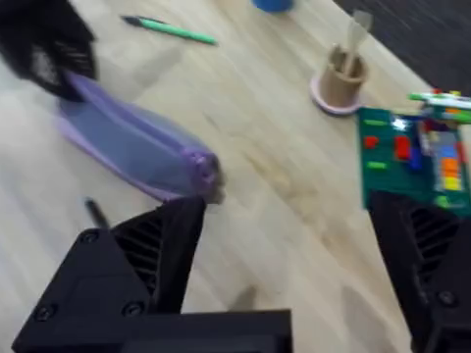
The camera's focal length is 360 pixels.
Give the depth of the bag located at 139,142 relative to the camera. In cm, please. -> 38.2 cm
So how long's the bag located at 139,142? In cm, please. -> 22.2 cm
